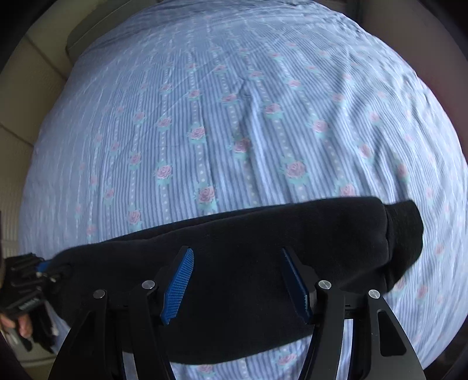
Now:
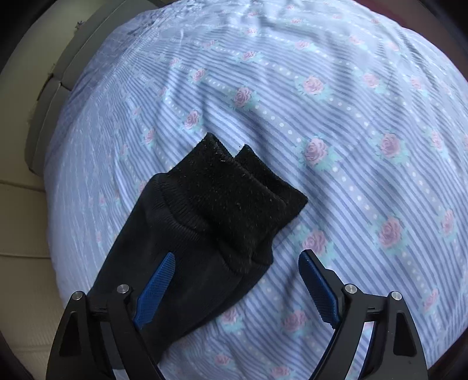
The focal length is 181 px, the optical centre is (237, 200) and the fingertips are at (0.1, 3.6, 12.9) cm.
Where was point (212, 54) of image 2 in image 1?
[384, 109]
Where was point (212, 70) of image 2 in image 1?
[385, 124]
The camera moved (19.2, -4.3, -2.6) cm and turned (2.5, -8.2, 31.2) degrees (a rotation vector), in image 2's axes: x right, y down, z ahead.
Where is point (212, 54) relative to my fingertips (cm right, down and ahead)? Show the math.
Same point in image 1: (384, 109)
Lens distortion: too large to triangulate
Depth by eye ≈ 19.5 cm
Right of the camera ≈ -3.6 cm
Down from the camera ≈ -21.1 cm
From the fingertips = (right, down, depth) - fingertips = (-3.6, -21.1, 19.5) - (0.1, 3.6, 12.9) = (-3.7, -24.7, 6.6) cm
Between the fingers? no
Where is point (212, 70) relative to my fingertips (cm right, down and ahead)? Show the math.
Same point in image 1: (385, 124)
Lens distortion: too large to triangulate
Depth by eye ≈ 18.7 cm
Right of the camera ≈ -3.2 cm
Down from the camera ≈ -17.0 cm
From the fingertips = (right, down, depth) - fingertips = (-3.2, -17.0, 18.7) - (0.1, 3.6, 12.9) = (-3.3, -20.6, 5.8) cm
Between the fingers? no
